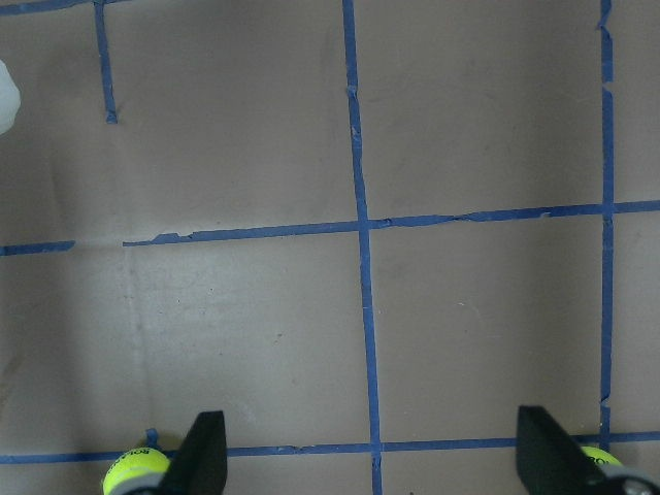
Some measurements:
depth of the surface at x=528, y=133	457 mm
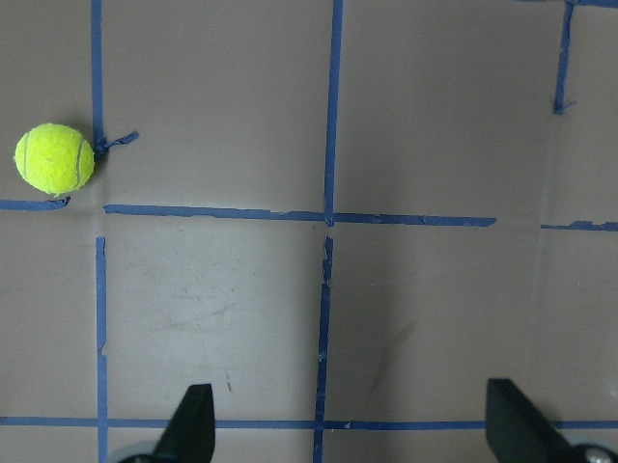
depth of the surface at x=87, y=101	451 mm
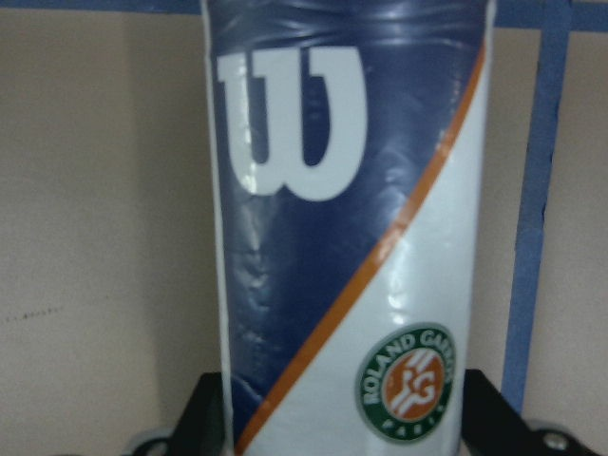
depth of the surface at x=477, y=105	100 mm
